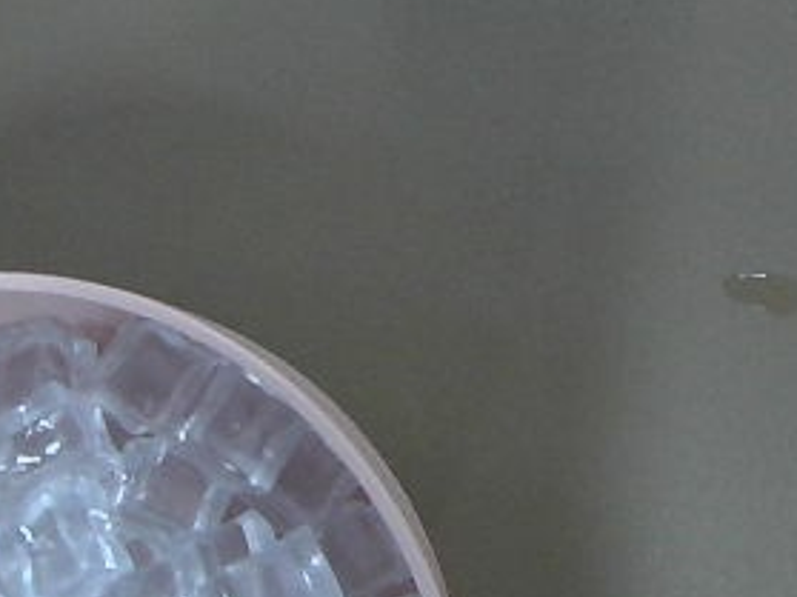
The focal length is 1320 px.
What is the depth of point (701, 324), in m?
0.364
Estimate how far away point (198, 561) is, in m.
0.310
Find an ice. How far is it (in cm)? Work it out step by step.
Pixel: (149, 369)
Endpoints: (103, 351), (189, 403)
Apparent size = sqrt((189 - 103)^2 + (403 - 351)^2) = 100 px
True size ≈ 2.4 cm
Depth = focal length * true size / apparent size = 1320 * 2.4 / 100 = 31.7 cm
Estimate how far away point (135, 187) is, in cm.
37.7
